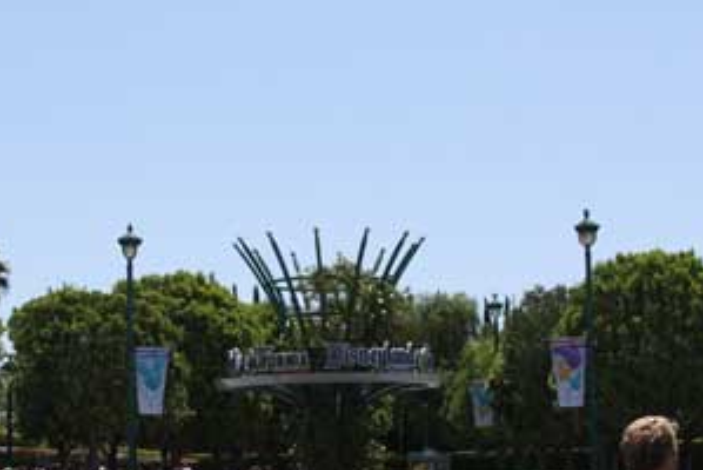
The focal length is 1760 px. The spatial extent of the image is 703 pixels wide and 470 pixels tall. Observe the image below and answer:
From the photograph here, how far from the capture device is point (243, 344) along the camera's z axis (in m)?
67.6

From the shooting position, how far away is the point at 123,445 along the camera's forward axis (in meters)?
71.5

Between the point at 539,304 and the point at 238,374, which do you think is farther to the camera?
the point at 539,304

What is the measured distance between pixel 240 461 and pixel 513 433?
12.5 metres

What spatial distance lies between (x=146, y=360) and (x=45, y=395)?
84.6 feet

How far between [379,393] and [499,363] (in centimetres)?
2927

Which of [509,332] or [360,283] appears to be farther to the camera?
[509,332]

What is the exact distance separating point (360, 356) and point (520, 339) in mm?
28024

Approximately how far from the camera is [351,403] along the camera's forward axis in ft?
116

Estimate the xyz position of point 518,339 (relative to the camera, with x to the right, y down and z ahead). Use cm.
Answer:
(583, 366, 6204)

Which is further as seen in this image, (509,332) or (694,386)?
(509,332)

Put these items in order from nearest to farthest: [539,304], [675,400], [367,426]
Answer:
[367,426] < [675,400] < [539,304]

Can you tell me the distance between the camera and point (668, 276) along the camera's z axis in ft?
174

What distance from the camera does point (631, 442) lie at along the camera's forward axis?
23.2 ft

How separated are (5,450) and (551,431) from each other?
86.6 feet

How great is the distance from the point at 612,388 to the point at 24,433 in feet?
79.1

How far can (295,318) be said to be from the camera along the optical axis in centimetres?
3770

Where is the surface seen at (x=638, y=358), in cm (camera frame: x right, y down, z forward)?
(830, 357, 5150)

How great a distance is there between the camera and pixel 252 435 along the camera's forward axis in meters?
65.3

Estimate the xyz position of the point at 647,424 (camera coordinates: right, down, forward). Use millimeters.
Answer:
(1200, 767, 7216)

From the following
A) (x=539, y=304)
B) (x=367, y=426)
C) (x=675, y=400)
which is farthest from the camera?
(x=539, y=304)

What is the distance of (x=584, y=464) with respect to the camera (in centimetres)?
7386

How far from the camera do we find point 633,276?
53.0 m
